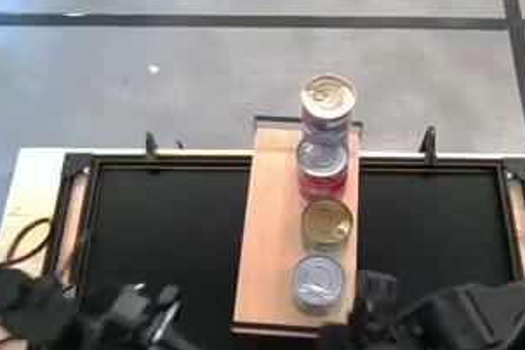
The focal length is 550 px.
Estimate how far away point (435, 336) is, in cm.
52.8
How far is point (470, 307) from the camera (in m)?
0.519
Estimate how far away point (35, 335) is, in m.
0.567
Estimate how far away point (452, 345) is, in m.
0.512
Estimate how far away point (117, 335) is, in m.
0.604
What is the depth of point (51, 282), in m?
0.653
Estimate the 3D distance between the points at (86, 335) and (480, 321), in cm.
43.1
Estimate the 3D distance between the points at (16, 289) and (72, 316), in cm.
6.3
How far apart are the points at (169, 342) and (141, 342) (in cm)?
4.4
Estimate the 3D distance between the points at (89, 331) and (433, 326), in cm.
38.5
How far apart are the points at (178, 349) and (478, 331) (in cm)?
33.7
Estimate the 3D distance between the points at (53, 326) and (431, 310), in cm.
38.3
